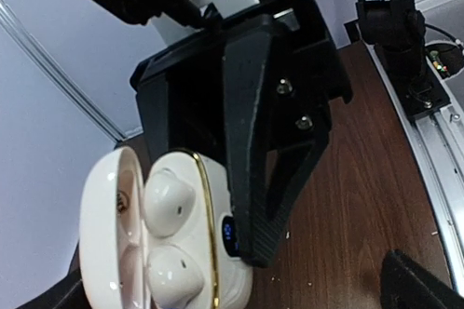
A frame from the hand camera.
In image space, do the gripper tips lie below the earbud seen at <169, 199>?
yes
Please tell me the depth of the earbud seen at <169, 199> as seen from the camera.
74 mm
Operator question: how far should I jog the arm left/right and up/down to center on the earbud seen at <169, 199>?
left by 21 mm, then up by 35 mm
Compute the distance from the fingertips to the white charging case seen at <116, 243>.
47 mm
